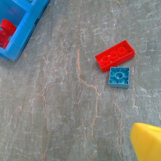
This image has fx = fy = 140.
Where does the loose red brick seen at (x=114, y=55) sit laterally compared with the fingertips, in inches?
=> Looks like 3.9 in right.
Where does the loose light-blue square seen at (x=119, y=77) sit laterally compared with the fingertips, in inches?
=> Looks like 4.0 in right.
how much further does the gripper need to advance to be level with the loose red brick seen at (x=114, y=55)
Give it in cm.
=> Estimated 18.4 cm.
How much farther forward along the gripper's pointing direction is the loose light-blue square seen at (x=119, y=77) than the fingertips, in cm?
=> Around 15.0 cm to go.
